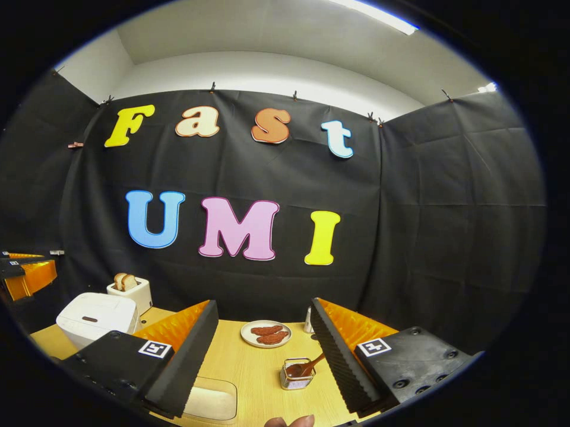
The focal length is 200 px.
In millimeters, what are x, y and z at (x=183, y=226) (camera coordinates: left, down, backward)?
(458, 68, -774)

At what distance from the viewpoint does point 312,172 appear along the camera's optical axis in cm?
95.4

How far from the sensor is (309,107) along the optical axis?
40.50 inches

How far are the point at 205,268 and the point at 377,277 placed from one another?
3.005ft

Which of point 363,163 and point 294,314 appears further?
point 363,163

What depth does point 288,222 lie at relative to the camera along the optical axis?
891 millimetres

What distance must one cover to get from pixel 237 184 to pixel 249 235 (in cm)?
26.9

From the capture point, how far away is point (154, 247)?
729 mm

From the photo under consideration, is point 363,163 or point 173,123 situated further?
point 363,163

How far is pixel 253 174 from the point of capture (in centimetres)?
87.0

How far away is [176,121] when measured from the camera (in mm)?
776

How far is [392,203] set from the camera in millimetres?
986

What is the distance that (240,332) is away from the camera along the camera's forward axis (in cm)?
60.3

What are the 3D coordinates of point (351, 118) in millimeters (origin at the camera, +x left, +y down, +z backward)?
(-483, -751, -1116)

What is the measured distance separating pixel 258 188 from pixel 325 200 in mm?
345

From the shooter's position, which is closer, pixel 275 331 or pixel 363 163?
pixel 275 331

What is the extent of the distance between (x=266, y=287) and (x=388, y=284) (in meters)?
0.655
